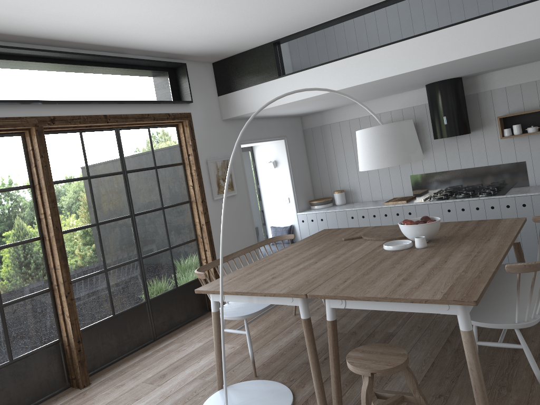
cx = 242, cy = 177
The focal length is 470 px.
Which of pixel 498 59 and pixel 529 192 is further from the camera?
pixel 529 192

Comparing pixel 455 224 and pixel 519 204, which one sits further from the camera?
pixel 519 204

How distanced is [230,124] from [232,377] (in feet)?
10.2

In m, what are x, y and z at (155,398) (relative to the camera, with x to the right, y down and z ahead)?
(-0.64, 1.62, 3.41)

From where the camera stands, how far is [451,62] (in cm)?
412

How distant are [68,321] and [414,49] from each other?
3788mm

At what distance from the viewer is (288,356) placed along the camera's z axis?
3744mm

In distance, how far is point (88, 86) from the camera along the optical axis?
4345 mm

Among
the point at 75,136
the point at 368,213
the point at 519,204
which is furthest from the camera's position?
the point at 368,213

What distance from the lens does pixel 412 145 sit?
10.3ft

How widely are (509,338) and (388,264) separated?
3.80 feet

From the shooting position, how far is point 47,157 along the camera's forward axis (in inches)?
150

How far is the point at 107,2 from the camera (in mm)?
3228

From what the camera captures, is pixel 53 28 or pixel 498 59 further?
pixel 498 59

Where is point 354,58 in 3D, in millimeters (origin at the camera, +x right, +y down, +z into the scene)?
(1083, -1157, 4540)

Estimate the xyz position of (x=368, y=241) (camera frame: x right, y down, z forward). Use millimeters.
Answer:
(1071, 544, 3979)

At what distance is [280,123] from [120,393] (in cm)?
418

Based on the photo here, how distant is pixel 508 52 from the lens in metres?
4.15

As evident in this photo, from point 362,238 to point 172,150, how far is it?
224cm

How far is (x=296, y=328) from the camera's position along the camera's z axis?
14.1 feet

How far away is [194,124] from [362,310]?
2643mm

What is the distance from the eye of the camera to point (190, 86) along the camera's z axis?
5166mm

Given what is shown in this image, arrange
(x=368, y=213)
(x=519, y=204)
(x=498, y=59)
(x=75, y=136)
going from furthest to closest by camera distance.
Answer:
(x=368, y=213)
(x=519, y=204)
(x=498, y=59)
(x=75, y=136)
